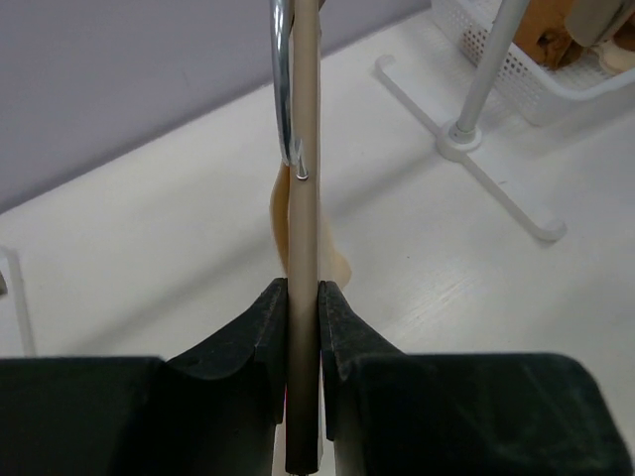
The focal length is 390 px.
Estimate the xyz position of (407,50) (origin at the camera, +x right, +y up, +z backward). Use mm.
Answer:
(145, 323, -644)

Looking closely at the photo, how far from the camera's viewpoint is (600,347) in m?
0.445

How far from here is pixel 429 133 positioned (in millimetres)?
574

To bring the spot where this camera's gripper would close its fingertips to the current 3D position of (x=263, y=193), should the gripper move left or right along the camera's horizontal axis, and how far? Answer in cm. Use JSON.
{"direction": "left", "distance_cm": 7.4}

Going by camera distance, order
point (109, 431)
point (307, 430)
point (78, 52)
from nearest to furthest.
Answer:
point (109, 431)
point (307, 430)
point (78, 52)

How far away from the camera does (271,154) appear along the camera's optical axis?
57.0 centimetres

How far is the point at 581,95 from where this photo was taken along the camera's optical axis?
1.527 feet

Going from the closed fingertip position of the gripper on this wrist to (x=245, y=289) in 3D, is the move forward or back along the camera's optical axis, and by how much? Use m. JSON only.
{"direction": "forward", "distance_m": 0.339}

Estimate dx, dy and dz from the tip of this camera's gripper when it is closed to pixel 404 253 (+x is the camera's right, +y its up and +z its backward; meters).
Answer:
(0.114, 0.004, -0.351)

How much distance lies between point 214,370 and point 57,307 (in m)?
0.529

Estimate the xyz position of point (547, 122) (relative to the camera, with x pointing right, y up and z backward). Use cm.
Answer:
(33.5, 17.9, -56.7)

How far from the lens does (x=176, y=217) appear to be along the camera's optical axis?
0.533 m

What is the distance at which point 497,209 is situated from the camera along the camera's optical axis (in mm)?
520

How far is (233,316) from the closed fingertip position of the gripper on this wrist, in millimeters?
349

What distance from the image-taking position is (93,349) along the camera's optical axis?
46.5 centimetres

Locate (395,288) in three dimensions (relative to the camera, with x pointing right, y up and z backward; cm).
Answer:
(9.3, -5.5, -48.3)

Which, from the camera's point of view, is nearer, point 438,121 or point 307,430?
point 307,430

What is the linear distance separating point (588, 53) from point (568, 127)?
0.158 metres

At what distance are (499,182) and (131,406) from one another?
55.5cm

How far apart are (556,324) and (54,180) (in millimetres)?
702

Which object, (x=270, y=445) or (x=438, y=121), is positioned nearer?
(x=270, y=445)

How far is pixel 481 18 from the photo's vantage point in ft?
1.734

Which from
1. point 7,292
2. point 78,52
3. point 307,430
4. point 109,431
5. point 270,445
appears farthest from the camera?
point 7,292

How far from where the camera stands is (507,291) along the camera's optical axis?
18.74 inches

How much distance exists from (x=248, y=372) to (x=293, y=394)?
0.182 ft

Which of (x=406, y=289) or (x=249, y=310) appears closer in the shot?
(x=249, y=310)

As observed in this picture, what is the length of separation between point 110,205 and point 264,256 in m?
0.237
